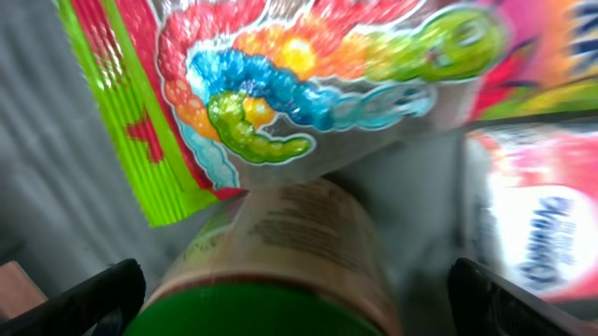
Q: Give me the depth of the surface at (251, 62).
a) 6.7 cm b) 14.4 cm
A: a
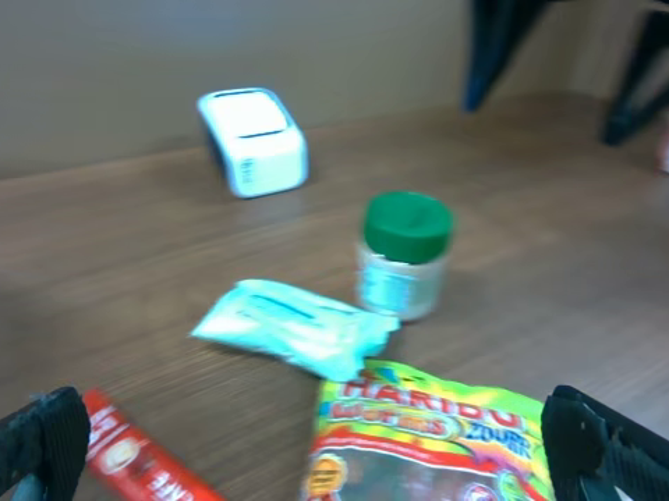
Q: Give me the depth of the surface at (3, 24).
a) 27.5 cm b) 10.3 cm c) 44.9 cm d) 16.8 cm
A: c
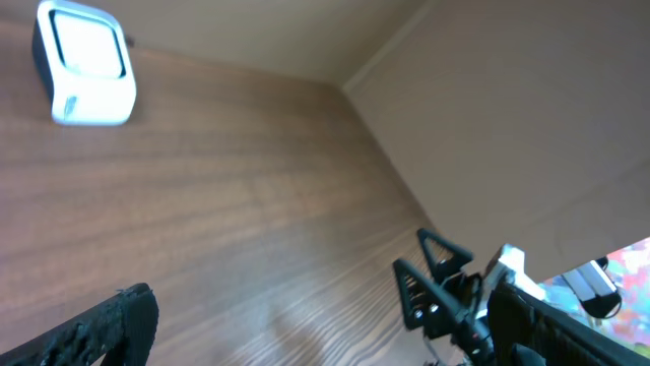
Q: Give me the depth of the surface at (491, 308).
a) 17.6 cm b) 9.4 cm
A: b
